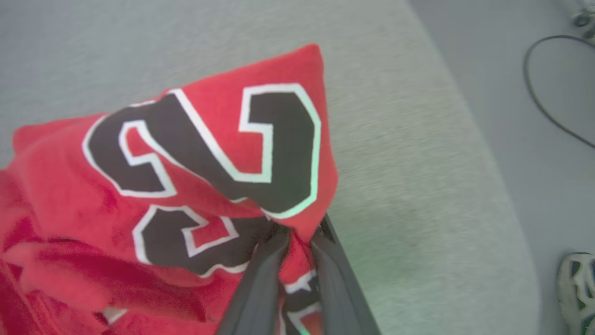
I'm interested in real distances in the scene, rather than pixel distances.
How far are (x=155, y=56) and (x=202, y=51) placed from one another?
0.130 feet

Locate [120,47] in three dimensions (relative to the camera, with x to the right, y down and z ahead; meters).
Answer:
(-0.152, -0.117, 0.191)

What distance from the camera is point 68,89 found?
176 mm

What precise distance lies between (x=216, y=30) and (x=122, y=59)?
0.082 m

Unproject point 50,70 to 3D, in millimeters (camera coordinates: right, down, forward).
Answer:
(-209, -96, 182)

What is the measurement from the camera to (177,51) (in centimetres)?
19.2

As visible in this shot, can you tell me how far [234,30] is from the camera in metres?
0.203

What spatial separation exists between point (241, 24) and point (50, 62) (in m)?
0.167

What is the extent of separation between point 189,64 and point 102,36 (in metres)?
0.090

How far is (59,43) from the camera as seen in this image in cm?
19.2

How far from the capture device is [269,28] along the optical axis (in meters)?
0.206

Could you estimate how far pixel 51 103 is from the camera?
0.561ft

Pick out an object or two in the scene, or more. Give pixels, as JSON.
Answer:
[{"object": "jersey", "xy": [186, 162]}]

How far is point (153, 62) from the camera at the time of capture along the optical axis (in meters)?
0.187

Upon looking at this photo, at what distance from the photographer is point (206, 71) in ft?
0.612
